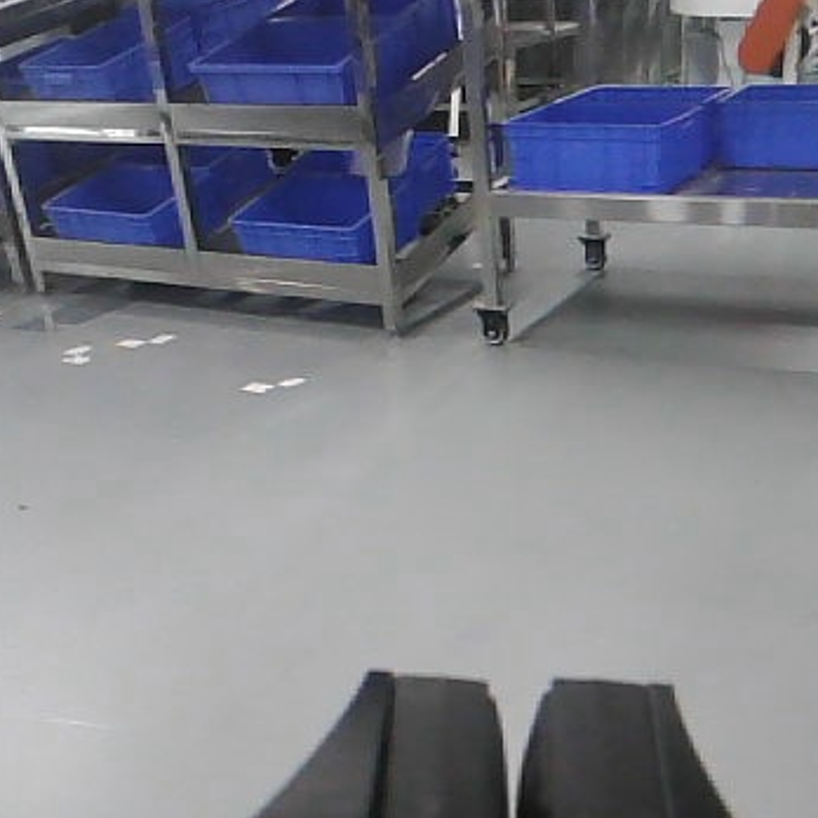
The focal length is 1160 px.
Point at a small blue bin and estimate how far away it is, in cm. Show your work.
Position in the image: (774, 125)
Edges: (809, 85), (809, 170)
Apparent size = 170 - 85 = 85 px
Real size ≈ 20.1 cm
Depth = focal length · real size / apparent size = 1160 · 20.1 / 85 = 274.3 cm
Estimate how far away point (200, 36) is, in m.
3.296
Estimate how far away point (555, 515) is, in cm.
206.8
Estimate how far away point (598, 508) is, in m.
2.077
